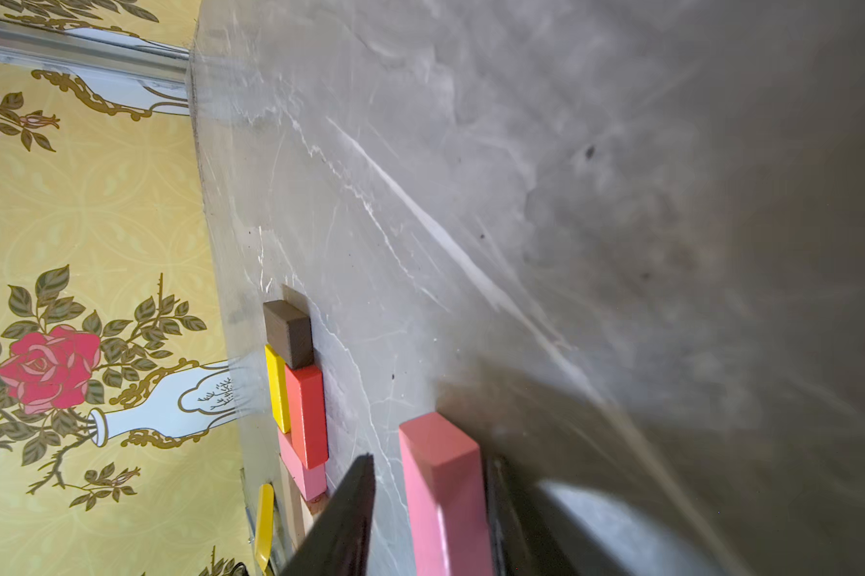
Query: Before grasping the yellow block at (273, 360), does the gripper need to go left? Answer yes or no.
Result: yes
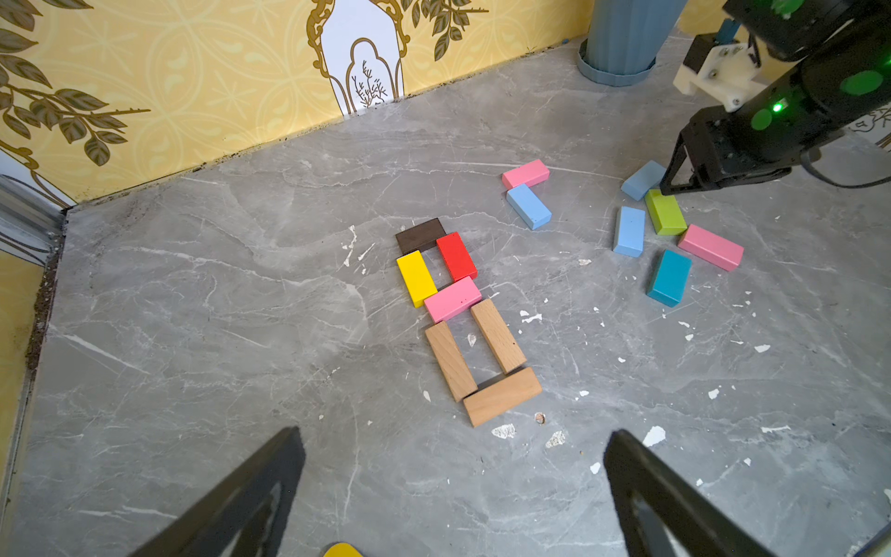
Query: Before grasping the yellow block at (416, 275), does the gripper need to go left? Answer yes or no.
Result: yes
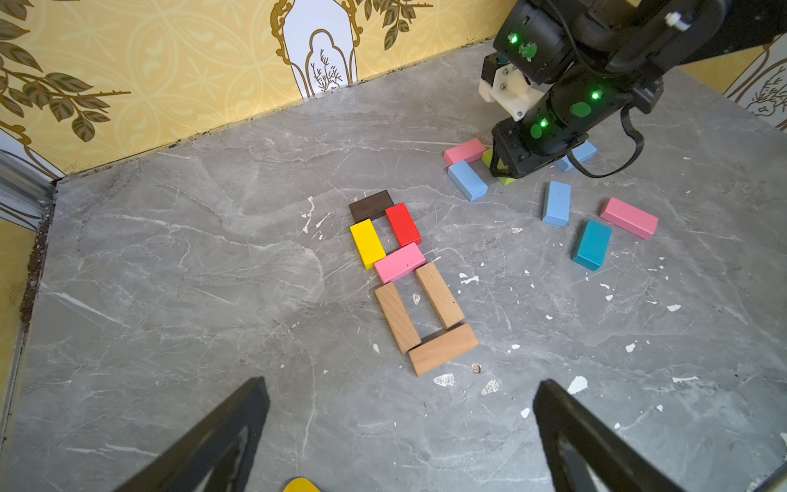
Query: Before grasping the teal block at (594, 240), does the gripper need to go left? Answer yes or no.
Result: no
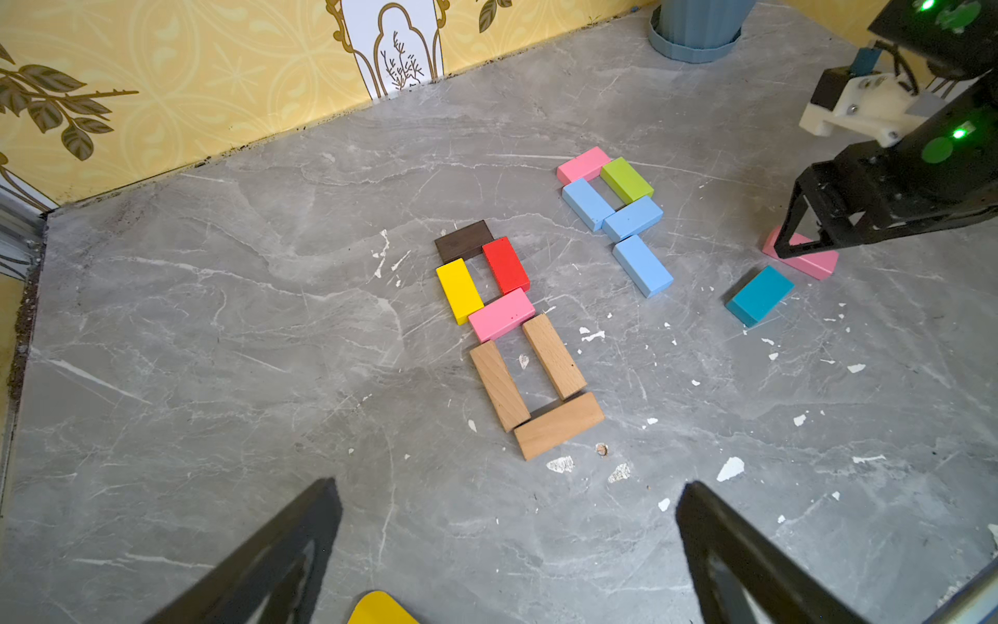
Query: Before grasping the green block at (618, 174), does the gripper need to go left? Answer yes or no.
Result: no
